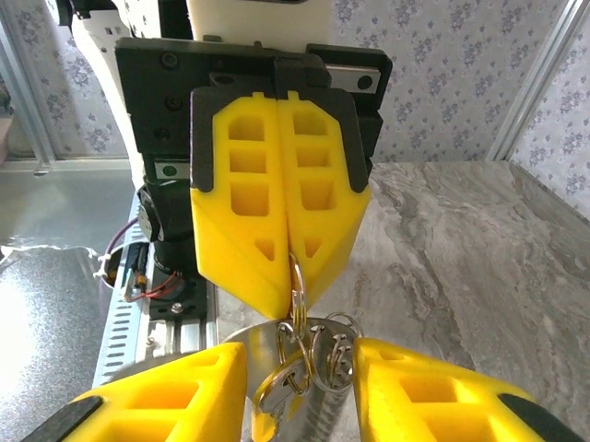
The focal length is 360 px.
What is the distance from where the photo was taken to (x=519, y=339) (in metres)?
0.471

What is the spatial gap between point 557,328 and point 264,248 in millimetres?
560

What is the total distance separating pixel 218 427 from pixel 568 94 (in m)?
0.955

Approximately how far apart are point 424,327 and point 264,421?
418 mm

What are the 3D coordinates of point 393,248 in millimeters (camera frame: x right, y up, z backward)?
(158, -43, -587)

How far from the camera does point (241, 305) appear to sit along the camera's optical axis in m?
0.471

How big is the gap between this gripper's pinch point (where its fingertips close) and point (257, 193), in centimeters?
4.5

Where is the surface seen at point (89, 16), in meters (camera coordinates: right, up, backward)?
(-0.221, 0.220, -0.382)

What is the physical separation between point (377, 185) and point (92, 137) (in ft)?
1.859

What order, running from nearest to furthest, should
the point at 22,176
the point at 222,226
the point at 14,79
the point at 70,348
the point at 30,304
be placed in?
the point at 222,226
the point at 70,348
the point at 30,304
the point at 14,79
the point at 22,176

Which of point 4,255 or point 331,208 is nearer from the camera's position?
point 331,208

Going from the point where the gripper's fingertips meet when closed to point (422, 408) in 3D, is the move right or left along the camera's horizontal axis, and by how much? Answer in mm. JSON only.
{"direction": "right", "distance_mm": 20}

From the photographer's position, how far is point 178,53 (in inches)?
4.65

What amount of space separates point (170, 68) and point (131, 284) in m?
0.410

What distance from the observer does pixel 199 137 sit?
102 mm

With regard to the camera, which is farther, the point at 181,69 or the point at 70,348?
the point at 70,348

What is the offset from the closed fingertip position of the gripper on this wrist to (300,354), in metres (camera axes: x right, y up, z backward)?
(0.000, -0.001, -0.004)

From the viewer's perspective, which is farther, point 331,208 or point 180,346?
point 180,346

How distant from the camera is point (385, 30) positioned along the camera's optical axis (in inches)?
26.55

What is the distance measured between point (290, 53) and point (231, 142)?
0.050 meters

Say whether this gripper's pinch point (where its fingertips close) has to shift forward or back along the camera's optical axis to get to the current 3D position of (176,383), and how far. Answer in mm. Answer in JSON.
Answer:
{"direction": "back", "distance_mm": 21}

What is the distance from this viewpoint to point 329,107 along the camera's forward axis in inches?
4.57

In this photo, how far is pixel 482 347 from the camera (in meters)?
0.456

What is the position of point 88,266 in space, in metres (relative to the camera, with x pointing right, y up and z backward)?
(-0.287, -0.062, -0.495)

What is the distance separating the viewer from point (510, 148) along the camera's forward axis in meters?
0.895

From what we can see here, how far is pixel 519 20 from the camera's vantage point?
0.715 metres

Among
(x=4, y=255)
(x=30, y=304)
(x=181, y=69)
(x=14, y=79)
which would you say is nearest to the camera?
(x=181, y=69)
